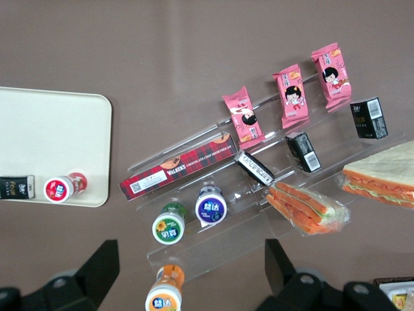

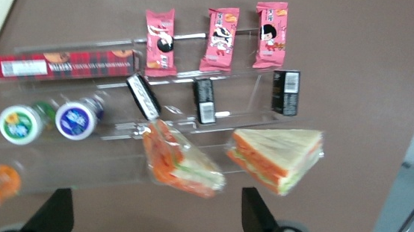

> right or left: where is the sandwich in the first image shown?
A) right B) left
A)
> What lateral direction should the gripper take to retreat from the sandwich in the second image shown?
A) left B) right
A)
